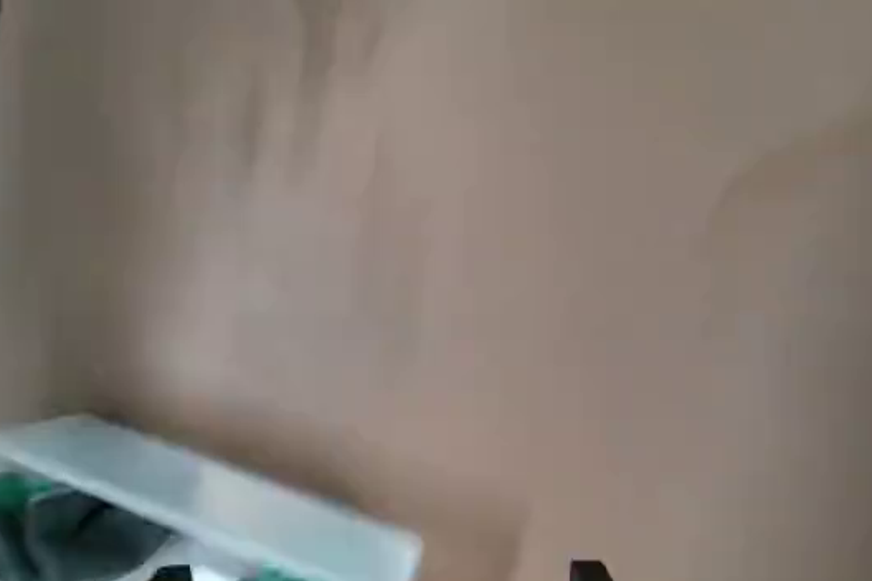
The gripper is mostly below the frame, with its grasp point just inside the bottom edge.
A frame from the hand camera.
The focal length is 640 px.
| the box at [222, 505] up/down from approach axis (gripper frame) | down: 9.4 cm |
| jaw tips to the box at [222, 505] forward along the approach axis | 28.4 cm |
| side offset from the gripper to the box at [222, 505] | left: 13.4 cm |
